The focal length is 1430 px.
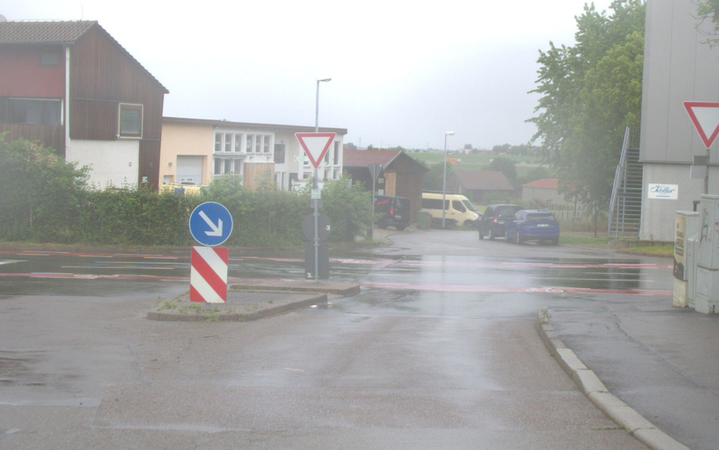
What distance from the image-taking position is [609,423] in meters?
10.5

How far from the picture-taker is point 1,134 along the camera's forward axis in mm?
55974

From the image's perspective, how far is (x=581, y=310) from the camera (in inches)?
769

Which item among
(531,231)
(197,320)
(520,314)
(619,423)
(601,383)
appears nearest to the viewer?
(619,423)

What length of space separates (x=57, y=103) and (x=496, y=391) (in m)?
48.5

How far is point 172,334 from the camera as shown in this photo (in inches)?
650

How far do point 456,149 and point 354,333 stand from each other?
12.1 m

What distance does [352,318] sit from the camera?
1933 cm

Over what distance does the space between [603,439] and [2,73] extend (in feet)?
170

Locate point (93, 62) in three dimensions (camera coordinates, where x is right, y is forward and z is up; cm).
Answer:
(-1049, 5641, 638)

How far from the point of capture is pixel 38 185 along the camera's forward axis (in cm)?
4788

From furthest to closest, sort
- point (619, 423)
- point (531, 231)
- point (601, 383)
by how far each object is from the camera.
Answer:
point (531, 231)
point (601, 383)
point (619, 423)

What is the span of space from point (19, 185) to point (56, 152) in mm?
1642

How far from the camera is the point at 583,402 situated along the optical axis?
11561 mm

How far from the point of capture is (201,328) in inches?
671

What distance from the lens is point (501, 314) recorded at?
70.0ft

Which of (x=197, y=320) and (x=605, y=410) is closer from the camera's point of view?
(x=605, y=410)

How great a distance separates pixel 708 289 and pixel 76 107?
41.2 meters

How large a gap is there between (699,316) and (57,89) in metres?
42.9

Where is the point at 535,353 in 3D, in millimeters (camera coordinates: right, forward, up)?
(1846, 15066, -1336)

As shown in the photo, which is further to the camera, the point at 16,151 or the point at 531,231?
the point at 531,231

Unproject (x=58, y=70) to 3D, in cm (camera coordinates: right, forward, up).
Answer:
(-1214, 5755, 616)

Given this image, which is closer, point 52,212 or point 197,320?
point 197,320
